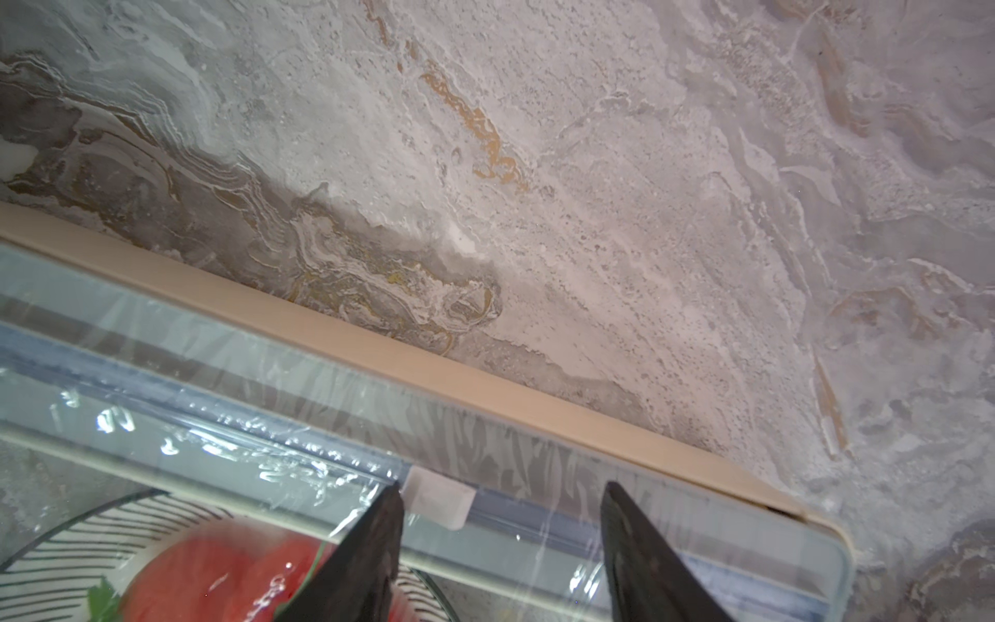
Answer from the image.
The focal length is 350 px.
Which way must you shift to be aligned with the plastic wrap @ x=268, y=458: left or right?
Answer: Left
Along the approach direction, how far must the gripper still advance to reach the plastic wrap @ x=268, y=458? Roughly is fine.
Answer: 1cm
